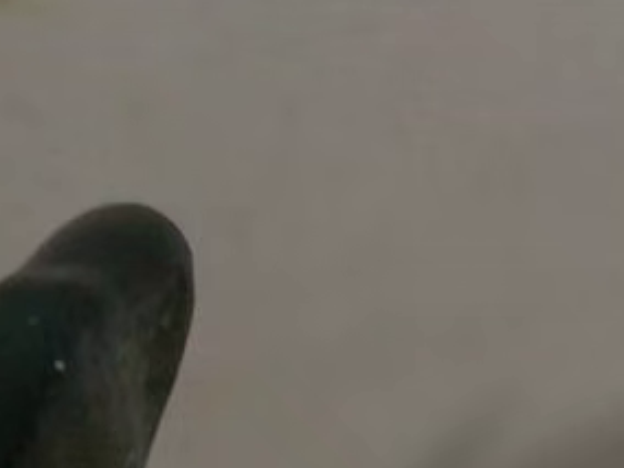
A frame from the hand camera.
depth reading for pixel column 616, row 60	0.236m
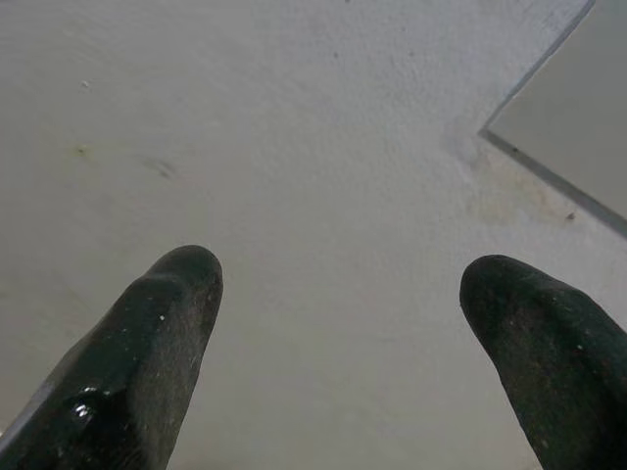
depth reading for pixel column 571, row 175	0.276m
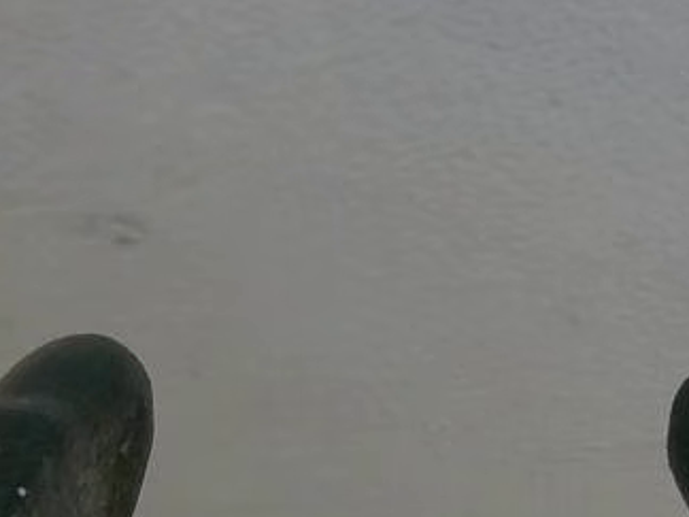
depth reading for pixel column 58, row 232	0.321m
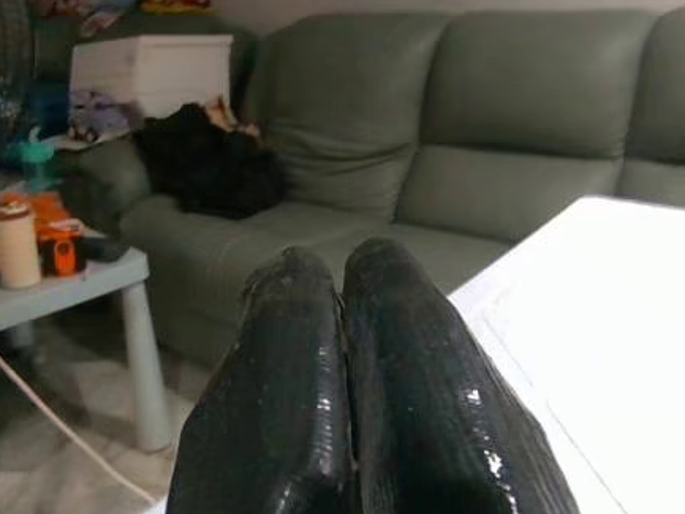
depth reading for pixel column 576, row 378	0.389m
